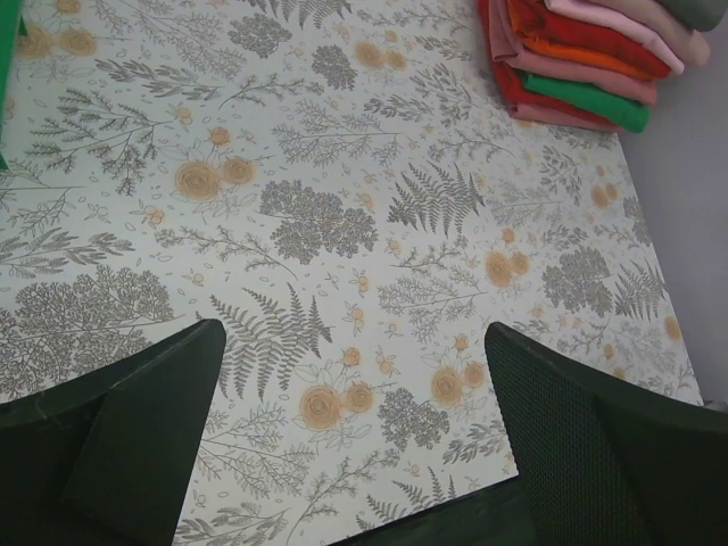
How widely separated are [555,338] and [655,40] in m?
0.421

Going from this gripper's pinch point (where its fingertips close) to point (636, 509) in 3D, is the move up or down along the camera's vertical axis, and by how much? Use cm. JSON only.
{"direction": "down", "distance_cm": 1.8}

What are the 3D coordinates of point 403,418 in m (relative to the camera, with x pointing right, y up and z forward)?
(0.048, -0.140, 0.443)

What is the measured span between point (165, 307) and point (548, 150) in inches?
23.16

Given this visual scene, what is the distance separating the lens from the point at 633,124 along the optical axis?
69.9 cm

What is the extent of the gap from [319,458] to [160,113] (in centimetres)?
34.8

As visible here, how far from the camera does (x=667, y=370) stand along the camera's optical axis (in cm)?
66.6

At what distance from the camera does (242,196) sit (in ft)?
1.407

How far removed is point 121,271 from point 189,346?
0.283 metres

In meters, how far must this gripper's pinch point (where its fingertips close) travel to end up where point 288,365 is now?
0.270

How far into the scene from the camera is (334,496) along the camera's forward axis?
392mm

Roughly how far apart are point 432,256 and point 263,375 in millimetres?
238

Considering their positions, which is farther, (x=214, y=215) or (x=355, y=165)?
(x=355, y=165)

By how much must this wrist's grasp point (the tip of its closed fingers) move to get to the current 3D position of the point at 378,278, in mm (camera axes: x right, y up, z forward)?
(26, 17, 325)

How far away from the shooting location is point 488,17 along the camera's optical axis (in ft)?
2.118

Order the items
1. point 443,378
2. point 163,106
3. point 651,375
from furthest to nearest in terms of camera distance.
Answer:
point 651,375
point 443,378
point 163,106

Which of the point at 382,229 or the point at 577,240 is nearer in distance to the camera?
the point at 382,229

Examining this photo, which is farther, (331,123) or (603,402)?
(331,123)

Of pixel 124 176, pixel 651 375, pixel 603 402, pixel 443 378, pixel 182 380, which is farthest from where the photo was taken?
pixel 651 375

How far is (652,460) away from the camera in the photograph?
6.5 centimetres

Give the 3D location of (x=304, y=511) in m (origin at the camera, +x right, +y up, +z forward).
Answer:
(-0.043, -0.199, 0.378)

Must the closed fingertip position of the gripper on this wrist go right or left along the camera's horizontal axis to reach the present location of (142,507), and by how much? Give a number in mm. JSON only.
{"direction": "left", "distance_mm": 45}

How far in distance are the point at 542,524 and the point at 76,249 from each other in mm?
372

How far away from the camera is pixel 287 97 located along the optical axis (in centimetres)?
48.3

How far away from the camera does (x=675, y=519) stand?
0.063 metres

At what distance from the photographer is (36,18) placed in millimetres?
385

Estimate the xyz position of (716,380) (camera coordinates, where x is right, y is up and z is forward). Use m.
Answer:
(0.579, -0.166, 0.707)
